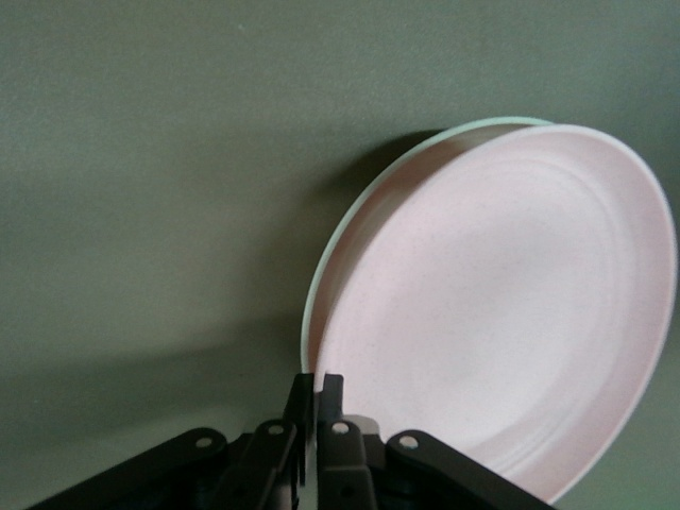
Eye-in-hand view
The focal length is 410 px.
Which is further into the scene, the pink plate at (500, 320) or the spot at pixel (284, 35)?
Between the pink plate at (500, 320) and the spot at pixel (284, 35), the more distant from the lens is the pink plate at (500, 320).
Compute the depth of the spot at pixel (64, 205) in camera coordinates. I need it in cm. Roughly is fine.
The spot at pixel (64, 205) sits 15 cm from the camera.
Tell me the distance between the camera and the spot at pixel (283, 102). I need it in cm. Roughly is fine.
Seen from the camera, the spot at pixel (283, 102) lies at a depth of 17 cm.
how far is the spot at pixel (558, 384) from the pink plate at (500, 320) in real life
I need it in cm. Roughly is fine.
distance from the pink plate at (500, 320) to the spot at pixel (558, 384) is roughly 6 cm
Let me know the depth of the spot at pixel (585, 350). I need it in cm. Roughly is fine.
The distance from the camera to the spot at pixel (585, 350) is 22 cm.
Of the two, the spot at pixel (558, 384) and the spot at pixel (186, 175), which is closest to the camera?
In the comparison between the spot at pixel (558, 384) and the spot at pixel (186, 175), the closer to the camera is the spot at pixel (186, 175).
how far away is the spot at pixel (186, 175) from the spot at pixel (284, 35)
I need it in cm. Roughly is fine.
Straight-line distance, the spot at pixel (284, 35) to the spot at pixel (186, 175): 7 cm.
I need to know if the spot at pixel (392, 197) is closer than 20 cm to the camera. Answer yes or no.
Yes
